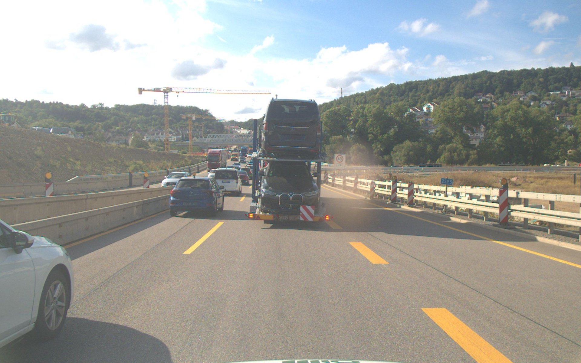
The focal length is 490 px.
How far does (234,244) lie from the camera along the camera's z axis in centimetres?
1100

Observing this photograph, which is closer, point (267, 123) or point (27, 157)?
point (267, 123)

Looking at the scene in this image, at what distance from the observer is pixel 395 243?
1147 centimetres

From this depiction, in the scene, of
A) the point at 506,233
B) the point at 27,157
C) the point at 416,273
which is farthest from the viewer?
the point at 27,157

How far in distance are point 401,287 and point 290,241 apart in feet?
16.4

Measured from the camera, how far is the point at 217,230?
1392 cm

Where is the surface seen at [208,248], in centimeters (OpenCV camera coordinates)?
(-187, 143, 1054)

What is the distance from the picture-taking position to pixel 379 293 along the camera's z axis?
21.6 feet

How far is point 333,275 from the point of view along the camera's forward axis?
7772 mm

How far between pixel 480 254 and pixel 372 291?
433cm

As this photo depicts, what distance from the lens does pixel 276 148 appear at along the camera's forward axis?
15.0m

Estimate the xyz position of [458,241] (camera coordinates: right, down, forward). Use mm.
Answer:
(4043, 1495, 12099)

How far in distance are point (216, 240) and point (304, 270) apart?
4.16 m

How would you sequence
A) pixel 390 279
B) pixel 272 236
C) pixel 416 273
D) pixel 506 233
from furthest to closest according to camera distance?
pixel 506 233
pixel 272 236
pixel 416 273
pixel 390 279

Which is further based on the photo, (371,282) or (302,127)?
(302,127)

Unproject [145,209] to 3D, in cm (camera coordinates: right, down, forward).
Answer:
(-533, 106, 1741)

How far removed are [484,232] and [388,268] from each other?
22.4 ft

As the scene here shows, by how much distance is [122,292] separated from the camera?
649cm

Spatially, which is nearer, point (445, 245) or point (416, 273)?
point (416, 273)

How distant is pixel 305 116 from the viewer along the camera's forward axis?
1497 centimetres

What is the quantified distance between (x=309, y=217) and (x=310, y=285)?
24.1 feet

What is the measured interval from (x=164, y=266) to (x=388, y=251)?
15.1ft

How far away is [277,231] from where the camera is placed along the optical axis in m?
13.8
